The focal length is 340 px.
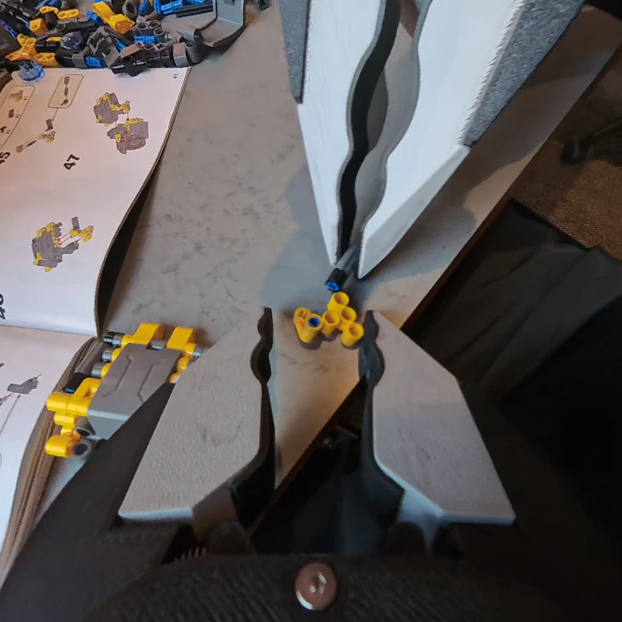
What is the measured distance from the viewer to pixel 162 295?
0.17m

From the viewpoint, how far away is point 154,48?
24.6 centimetres

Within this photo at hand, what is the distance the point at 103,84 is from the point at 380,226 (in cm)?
22.0

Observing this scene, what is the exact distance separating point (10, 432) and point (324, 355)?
13.1 centimetres

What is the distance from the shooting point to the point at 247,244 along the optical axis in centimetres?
18.0

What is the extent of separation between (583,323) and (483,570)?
0.753ft

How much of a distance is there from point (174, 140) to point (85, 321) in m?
0.12

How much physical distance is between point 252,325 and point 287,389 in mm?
41

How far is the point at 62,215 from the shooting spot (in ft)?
0.61

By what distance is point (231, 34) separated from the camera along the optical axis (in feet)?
0.78

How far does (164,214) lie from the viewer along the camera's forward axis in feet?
0.64

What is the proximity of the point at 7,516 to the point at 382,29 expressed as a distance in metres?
0.22

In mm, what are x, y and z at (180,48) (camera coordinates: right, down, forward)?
(-81, -161, 236)

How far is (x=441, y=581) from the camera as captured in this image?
0.150 feet

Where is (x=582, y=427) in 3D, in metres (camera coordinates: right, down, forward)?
(0.116, 0.051, 0.140)

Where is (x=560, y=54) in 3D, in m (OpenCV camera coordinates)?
(0.140, -0.141, 0.206)

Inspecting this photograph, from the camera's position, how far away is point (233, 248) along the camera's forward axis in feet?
0.59

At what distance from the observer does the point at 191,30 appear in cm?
22.7
